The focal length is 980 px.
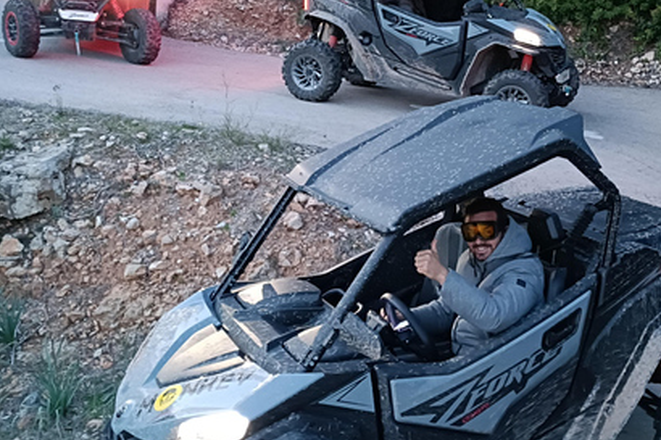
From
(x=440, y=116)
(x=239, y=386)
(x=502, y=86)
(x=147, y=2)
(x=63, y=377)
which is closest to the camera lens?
(x=239, y=386)

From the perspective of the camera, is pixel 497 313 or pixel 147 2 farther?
pixel 147 2

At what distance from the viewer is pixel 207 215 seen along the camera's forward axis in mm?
7767

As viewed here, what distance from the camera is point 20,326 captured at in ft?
23.9

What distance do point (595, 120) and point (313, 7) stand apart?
3507 millimetres

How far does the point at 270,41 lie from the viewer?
595 inches

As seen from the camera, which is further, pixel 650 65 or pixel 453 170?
pixel 650 65

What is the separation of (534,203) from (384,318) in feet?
4.34

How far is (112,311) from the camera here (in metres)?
7.28

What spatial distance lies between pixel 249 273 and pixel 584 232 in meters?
3.11

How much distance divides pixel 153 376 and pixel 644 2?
1182cm

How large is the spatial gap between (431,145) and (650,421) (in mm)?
2225

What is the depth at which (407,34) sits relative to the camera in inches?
420

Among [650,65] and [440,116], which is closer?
[440,116]

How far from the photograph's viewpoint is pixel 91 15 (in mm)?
12282

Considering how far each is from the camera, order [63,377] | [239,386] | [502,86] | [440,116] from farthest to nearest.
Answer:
[502,86] → [63,377] → [440,116] → [239,386]

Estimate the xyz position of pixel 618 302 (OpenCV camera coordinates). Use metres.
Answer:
(1.32, 0.38, 4.41)

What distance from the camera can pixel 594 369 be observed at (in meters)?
4.40

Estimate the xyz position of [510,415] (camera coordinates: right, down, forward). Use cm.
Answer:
(79, 85, 424)

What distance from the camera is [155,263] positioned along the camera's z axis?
24.5ft

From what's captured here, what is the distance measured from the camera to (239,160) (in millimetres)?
8478

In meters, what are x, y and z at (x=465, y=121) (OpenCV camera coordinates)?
(0.63, -0.46, 4.59)

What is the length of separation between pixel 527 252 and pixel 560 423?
0.80 m
